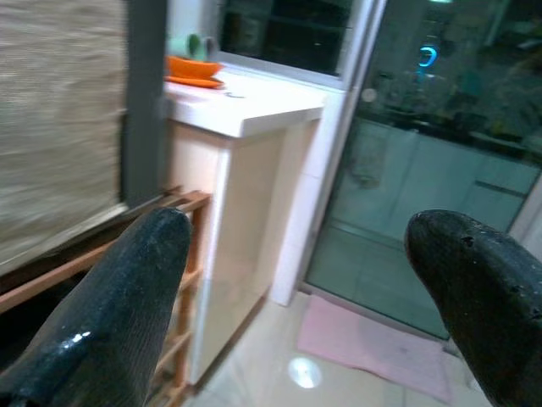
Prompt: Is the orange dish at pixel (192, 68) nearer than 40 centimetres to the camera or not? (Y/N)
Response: N.

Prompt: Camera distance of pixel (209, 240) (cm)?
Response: 70

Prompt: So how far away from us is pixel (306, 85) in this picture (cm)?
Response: 103

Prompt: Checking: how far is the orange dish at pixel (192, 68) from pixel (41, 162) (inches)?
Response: 24

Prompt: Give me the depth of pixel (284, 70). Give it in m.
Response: 1.06

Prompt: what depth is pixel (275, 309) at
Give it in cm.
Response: 125

